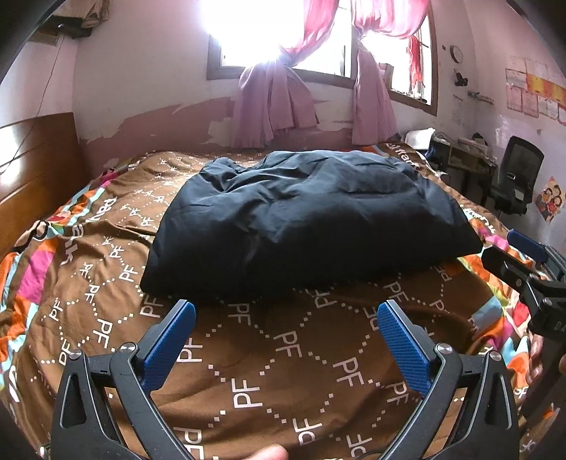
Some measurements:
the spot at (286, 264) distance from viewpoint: 22.4 centimeters
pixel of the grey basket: not in the image
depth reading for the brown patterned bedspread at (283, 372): 17.5 centimeters
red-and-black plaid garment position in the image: not visible
